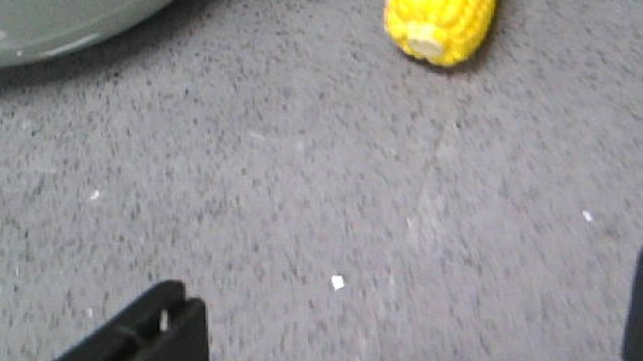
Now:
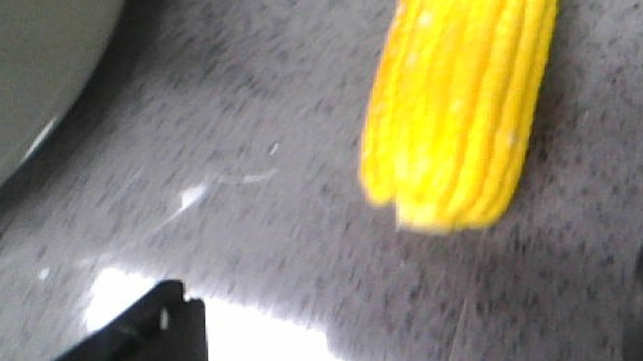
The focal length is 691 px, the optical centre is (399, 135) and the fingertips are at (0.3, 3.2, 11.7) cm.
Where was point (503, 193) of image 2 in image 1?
[477, 22]
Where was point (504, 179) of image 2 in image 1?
[478, 12]
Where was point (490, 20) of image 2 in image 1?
out of view
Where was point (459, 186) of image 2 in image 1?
[450, 4]
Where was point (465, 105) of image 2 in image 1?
out of view
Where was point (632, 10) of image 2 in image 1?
out of view
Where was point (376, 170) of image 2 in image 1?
[397, 2]
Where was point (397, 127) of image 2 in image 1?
out of view
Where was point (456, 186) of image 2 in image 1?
[448, 3]
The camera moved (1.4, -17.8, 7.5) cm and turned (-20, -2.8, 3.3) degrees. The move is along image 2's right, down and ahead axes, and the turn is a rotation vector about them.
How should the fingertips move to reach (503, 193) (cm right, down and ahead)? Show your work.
Same point in image 1: (477, 22)
Lens distortion: small
Corrected for the turn = (477, 22) rotated by (20, 2.8, -3.3) degrees = (509, -261)
Disparity in y = -261 − 193 = -454 px
Pixels from centre = -261 − 135 = -396 px
Depth = (focal length × move down − pixels from centre × move ahead) ÷ disparity = (691 × (-17.8) − (-396) × 7.5) ÷ (-454) = (-12299.8 − (-2970)) ÷ (-454) = -9329.8 ÷ (-454) = 20.6 cm
Right of the camera = (x − centre x) × depth ÷ focal length = (503 − 399) × 20.6 ÷ 691 = 3.1 cm
Down from the camera = (y − centre y) × depth ÷ focal length = (193 − 135) × 20.6 ÷ 691 = 1.7 cm
Offset = (right, down, depth) − fingertips = (3.1, 1.7, 20.6) − (0.3, 3.2, 11.7) = (2.8, -1.5, 8.9) cm
Between the fingers? no
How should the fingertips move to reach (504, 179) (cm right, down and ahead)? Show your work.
Same point in image 1: (478, 12)
Lens distortion: small
Corrected for the turn = (478, 12) rotated by (20, 2.8, -3.3) degrees = (510, -274)
Disparity in y = -274 − 179 = -453 px
Pixels from centre = -274 − 135 = -409 px
Depth = (focal length × move down − pixels from centre × move ahead) ÷ disparity = (691 × (-17.8) − (-409) × 7.5) ÷ (-453) = (-12299.8 − (-3067.5)) ÷ (-453) = -9232.3 ÷ (-453) = 20.4 cm
Right of the camera = (x − centre x) × depth ÷ focal length = (504 − 399) × 20.4 ÷ 691 = 3.1 cm
Down from the camera = (y − centre y) × depth ÷ focal length = (179 − 135) × 20.4 ÷ 691 = 1.3 cm
Offset = (right, down, depth) − fingertips = (3.1, 1.3, 20.4) − (0.3, 3.2, 11.7) = (2.8, -1.9, 8.7) cm
Between the fingers? no
